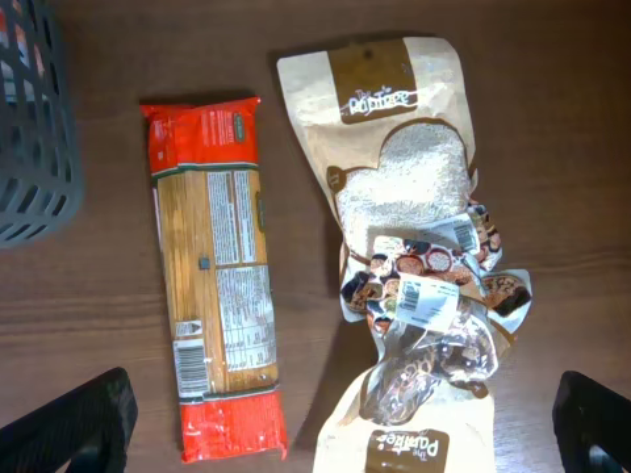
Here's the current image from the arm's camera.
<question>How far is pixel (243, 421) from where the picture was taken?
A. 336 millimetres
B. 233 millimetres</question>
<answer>A</answer>
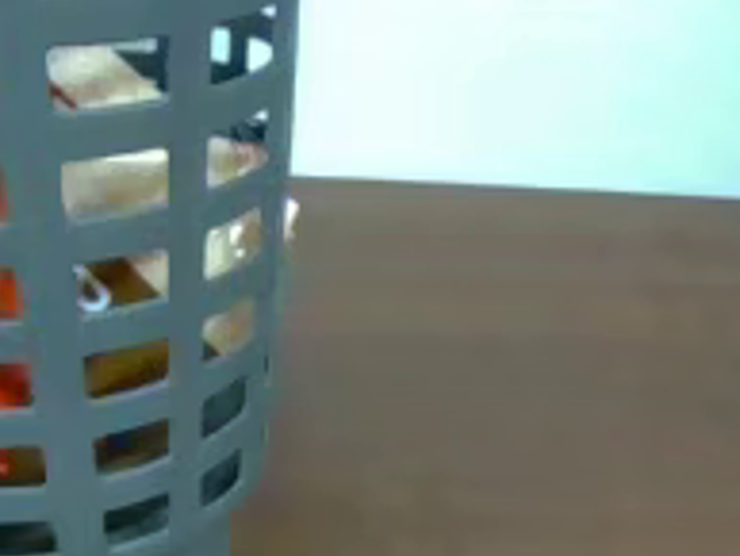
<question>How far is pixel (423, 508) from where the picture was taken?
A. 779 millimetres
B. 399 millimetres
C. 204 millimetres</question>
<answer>B</answer>
